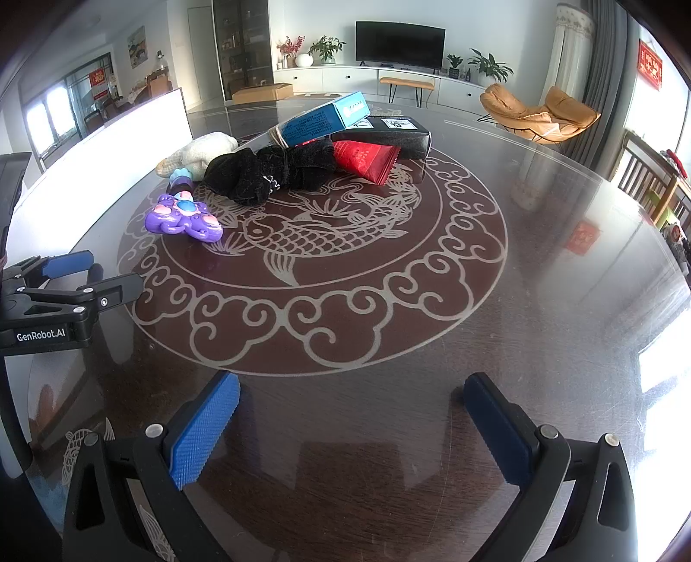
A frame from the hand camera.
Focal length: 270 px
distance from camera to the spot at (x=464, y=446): 0.100 m.
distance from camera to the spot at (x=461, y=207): 0.204 m.
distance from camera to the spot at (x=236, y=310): 0.142 m.
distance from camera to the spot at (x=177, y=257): 0.171 m.
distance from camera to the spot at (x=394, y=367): 0.125 m.
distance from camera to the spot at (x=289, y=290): 0.151 m.
